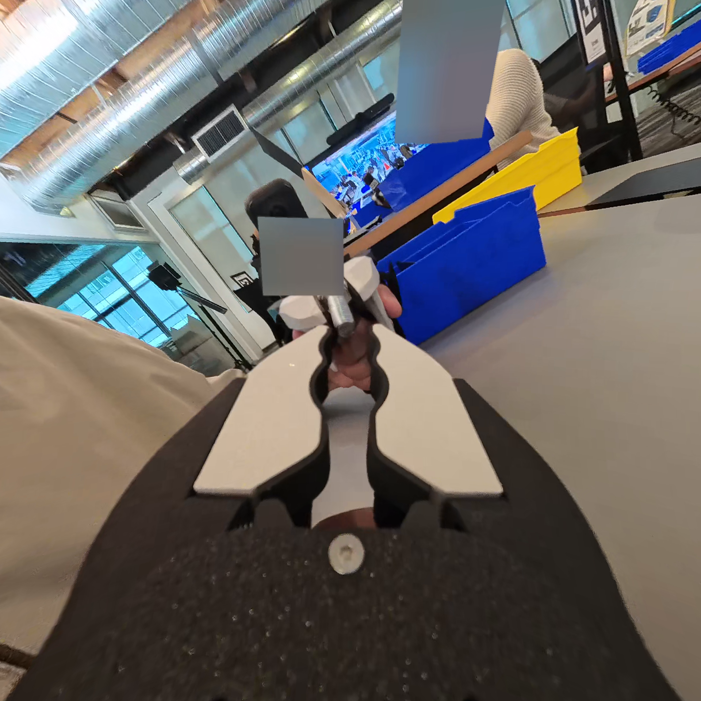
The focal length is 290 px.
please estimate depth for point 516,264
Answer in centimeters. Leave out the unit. 38.8
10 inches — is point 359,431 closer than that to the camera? nope
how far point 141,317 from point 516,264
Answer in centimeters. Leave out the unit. 549.3
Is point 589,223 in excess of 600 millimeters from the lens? nope
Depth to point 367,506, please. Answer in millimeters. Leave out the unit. 229
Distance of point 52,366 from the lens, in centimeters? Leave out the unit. 27.8
